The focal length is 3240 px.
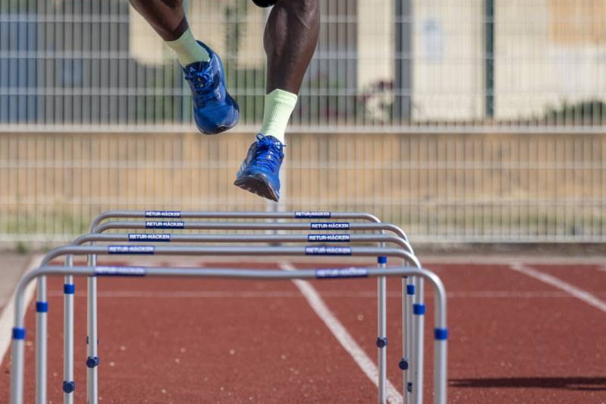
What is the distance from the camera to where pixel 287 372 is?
1716 centimetres

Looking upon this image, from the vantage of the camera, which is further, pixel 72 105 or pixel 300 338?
pixel 72 105

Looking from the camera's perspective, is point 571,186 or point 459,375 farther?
point 571,186

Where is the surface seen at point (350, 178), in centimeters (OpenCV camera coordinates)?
(41, -21, 2833)

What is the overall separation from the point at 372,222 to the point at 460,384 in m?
3.14

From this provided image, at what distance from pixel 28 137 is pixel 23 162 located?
233 mm

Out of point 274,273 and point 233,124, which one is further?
point 233,124

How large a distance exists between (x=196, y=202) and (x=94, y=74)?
4.70ft

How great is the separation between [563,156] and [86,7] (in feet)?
14.4

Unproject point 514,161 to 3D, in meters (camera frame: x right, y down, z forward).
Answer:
(1.85, -0.36, 28.43)

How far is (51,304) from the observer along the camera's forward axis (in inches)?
901

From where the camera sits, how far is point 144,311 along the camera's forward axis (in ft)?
73.4

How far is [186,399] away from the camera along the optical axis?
15528mm

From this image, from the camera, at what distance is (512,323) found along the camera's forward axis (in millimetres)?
21046

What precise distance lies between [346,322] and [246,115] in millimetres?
6985

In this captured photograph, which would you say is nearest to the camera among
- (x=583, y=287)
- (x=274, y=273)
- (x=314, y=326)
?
(x=274, y=273)

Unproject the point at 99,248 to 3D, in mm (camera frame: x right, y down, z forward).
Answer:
(-640, 147, 10212)

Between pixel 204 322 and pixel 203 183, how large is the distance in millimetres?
6903

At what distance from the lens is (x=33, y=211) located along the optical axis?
92.6 feet

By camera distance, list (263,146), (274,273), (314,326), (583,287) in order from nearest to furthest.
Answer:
(274,273), (263,146), (314,326), (583,287)

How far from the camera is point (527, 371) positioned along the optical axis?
56.6ft

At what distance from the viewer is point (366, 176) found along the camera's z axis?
92.9 ft

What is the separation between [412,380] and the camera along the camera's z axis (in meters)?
12.0
